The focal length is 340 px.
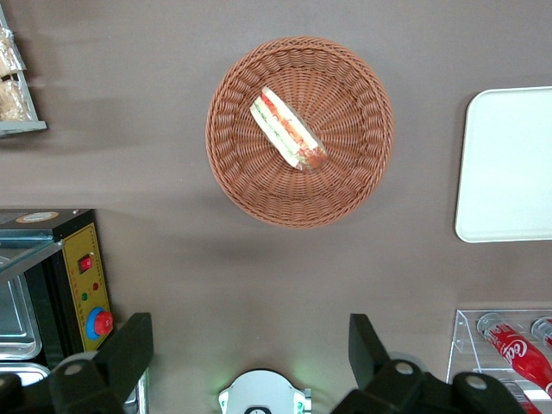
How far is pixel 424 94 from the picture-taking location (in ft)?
1.799

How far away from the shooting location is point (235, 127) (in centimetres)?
56.3

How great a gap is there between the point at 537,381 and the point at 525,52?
1.707 ft

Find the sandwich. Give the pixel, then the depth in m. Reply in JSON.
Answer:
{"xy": [288, 129], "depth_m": 0.476}

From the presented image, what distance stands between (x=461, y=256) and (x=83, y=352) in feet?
2.310

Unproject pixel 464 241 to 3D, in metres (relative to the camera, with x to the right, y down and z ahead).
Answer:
(0.341, 0.054, 0.610)

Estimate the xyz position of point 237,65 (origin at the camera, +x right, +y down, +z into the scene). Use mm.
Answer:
(-60, -216, 492)

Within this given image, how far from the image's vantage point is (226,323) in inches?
26.93

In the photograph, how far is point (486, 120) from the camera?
55.6cm

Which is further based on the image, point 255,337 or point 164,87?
point 255,337

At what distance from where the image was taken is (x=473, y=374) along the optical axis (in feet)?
0.324

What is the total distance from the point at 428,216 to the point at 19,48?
2.466 ft

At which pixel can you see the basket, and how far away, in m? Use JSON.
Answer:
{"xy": [233, 159], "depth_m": 0.569}

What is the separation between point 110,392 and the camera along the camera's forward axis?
0.287 feet

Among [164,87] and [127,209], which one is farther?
[127,209]

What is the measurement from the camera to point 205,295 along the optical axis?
66.8 centimetres

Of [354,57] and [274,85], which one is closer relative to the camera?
[354,57]

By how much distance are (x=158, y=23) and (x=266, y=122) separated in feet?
0.796

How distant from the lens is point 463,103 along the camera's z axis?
551mm
